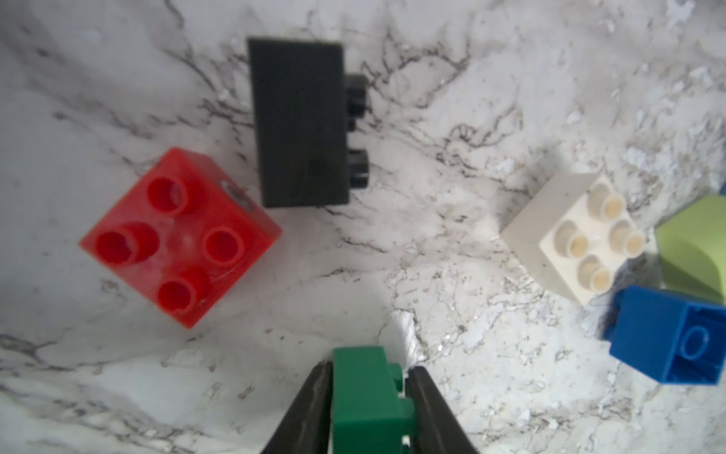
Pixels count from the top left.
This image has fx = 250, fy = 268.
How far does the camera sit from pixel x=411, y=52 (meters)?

~0.088 meters.

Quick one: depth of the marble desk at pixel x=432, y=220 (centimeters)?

~9.9 centimeters.

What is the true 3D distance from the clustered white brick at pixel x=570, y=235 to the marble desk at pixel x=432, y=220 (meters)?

~0.046 meters.

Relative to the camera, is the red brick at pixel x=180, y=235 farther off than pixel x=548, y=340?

No.

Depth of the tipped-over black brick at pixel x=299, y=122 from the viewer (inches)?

~2.3 inches.

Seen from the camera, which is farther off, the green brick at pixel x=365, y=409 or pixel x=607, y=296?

Pixel x=607, y=296.

